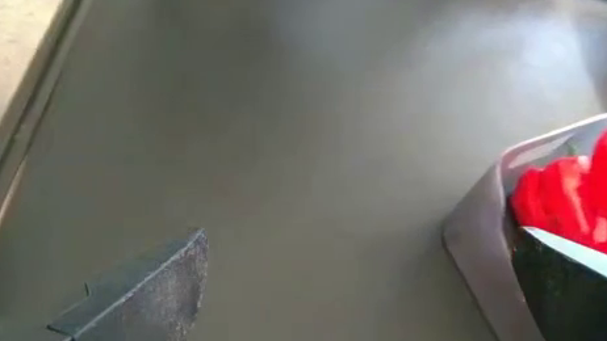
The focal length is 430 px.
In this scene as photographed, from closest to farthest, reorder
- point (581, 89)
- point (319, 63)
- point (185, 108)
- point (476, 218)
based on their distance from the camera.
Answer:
point (476, 218)
point (185, 108)
point (319, 63)
point (581, 89)

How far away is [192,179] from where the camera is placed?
0.28 metres

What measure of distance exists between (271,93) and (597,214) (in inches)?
9.06

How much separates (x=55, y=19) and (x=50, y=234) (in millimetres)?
161

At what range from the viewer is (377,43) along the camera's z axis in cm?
37.3

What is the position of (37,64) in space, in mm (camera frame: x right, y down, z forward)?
(-173, -69, 291)

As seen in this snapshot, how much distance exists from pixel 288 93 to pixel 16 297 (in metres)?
0.21

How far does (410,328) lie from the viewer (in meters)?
0.26

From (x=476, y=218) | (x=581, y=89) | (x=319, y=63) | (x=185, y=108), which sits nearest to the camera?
(x=476, y=218)

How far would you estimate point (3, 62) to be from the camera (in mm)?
1110

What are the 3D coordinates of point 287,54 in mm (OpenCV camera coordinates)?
(-12, -92, 344)

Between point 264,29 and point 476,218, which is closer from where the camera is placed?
point 476,218

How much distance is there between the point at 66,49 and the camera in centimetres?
30.3

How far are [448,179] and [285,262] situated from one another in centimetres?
14.2

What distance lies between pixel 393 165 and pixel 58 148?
21.9 centimetres

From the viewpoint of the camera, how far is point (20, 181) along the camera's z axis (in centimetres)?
25.4

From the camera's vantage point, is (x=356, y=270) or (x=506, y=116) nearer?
(x=356, y=270)

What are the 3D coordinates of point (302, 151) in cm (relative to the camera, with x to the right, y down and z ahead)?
(0.0, -1.3, 30.2)

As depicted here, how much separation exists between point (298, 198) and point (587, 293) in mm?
213

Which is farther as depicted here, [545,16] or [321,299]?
[545,16]

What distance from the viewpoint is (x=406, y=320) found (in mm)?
257

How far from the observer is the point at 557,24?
45.2 cm

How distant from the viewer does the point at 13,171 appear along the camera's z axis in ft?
0.84
